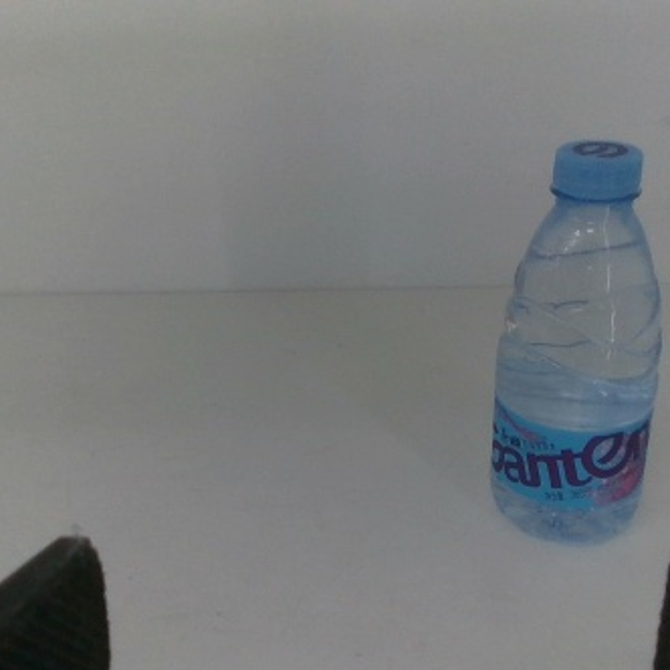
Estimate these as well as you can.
1. Which horizontal and vertical shift centers the end effector on the blue cap?
right: 90mm; up: 27mm
2. Left or right of the gripper: the bottle?
right
3. how far away is the blue cap from the camera in this shot
roughly 335mm
4. Is the bottle beyond where the jaws end up after a 440mm advance along their pointing direction? Reply YES or NO.
NO
